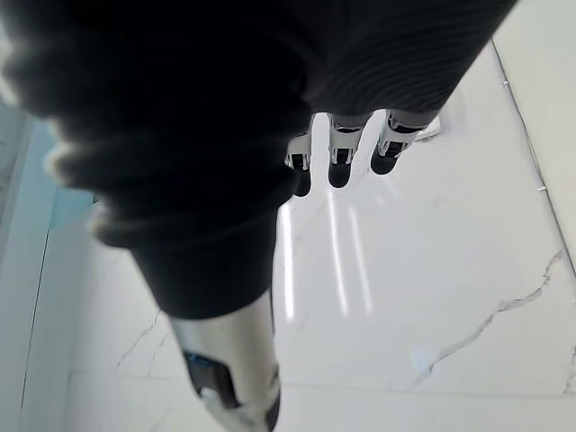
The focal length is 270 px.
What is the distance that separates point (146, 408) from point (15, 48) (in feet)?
3.079

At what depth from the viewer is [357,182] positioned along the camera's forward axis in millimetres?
597

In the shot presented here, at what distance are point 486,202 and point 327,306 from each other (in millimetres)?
343

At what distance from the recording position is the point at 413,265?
0.493 metres

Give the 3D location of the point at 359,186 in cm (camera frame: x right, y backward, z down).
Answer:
(17.1, -59.2, -8.9)

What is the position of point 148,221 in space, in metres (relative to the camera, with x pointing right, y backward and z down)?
(-0.026, -0.052, -0.001)

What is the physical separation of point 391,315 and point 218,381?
492mm

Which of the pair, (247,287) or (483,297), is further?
(483,297)

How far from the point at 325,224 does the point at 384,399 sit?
1.137 feet

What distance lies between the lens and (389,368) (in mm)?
475

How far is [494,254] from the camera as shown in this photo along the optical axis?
0.429 m

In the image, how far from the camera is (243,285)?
0.064 metres

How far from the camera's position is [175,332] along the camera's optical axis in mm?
68

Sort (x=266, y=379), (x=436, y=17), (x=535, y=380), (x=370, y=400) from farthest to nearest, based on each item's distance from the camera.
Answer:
(x=370, y=400) → (x=535, y=380) → (x=266, y=379) → (x=436, y=17)

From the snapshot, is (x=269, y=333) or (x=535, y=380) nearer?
(x=269, y=333)

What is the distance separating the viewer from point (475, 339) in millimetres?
418

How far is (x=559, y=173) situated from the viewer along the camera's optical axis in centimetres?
37.0

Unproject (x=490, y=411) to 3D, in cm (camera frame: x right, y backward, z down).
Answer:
(30.4, -38.9, 26.7)

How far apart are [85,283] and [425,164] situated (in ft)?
3.805

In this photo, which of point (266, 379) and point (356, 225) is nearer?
point (266, 379)

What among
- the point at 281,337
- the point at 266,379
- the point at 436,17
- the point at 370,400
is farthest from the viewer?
the point at 281,337

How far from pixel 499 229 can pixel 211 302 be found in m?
0.520

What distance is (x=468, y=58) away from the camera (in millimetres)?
61
